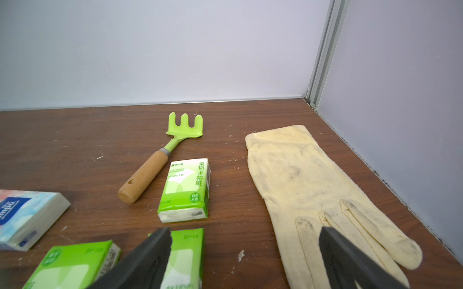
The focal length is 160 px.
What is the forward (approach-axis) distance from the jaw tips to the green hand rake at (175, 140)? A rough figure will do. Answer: The green hand rake at (175, 140) lies ahead of the gripper tips, along the gripper axis, by 0.22 metres.
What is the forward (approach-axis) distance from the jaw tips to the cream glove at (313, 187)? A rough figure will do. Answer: The cream glove at (313, 187) lies ahead of the gripper tips, along the gripper axis, by 0.11 metres.
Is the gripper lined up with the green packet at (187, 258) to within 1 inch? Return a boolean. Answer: false
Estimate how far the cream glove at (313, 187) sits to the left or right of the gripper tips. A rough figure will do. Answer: To line the gripper up with the cream glove at (313, 187), it needs to move 0.10 metres right.
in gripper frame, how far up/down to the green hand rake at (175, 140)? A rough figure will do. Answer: The up/down offset of the green hand rake at (175, 140) from the tool axis, in the gripper's frame, is 0.04 metres down.
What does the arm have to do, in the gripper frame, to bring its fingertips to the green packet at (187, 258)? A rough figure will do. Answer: The TCP reaches the green packet at (187, 258) after a tool-frame translation of 0.05 metres left, 0.06 metres down and 0.02 metres forward.
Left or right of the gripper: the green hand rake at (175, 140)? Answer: With respect to the fingers, the green hand rake at (175, 140) is located on the left.
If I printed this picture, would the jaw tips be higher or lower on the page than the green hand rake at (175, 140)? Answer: The jaw tips are lower in the picture.
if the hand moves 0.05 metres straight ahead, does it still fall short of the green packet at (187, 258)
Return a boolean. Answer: false
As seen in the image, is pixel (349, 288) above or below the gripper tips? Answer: Pixel (349, 288) appears below the gripper tips in the image.
